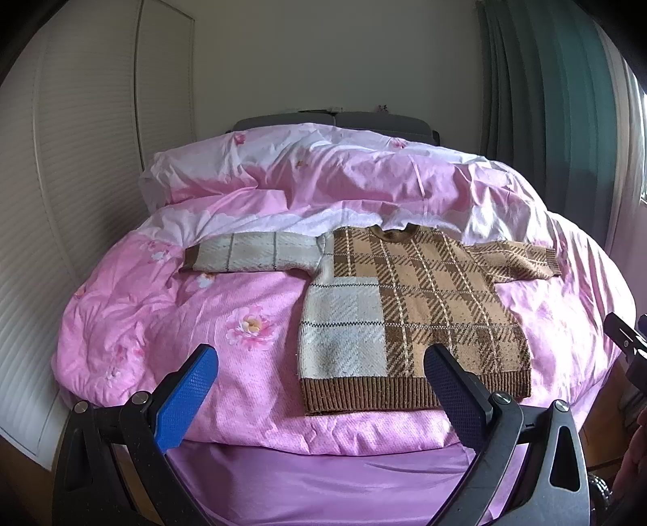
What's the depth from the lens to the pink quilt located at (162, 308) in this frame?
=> About 0.425 m
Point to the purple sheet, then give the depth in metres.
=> (324, 486), 0.214 m
